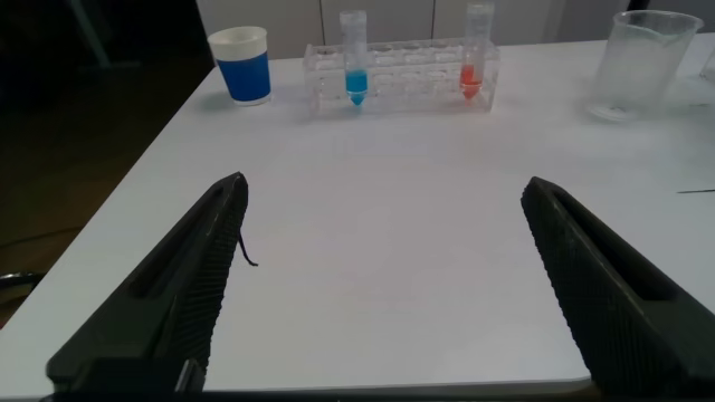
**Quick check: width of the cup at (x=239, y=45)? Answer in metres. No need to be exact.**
0.06 metres

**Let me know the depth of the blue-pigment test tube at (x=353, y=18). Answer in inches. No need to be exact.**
16 inches

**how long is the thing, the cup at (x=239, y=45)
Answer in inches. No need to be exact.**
4 inches

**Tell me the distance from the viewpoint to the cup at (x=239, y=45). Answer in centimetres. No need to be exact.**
46 centimetres

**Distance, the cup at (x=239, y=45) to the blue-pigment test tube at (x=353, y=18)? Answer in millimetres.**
152 millimetres

